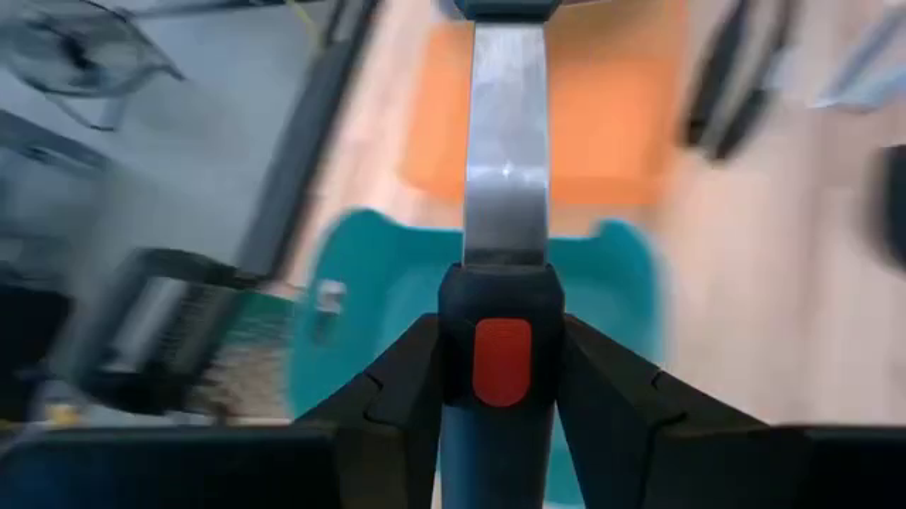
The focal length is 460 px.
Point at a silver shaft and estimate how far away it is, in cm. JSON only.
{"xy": [507, 160], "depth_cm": 9.9}
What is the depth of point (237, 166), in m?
1.83
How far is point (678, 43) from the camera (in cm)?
45.4
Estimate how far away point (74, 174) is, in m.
2.17
